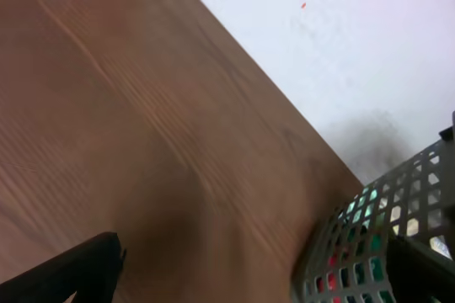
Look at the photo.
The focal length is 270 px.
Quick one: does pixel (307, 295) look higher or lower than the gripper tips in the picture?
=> lower
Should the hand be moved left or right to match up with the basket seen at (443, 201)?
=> right
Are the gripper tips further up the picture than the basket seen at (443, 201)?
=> no
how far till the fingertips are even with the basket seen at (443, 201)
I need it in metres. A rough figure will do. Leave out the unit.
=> 0.14
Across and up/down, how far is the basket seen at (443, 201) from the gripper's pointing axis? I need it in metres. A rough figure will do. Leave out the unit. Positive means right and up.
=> [0.18, -0.08]
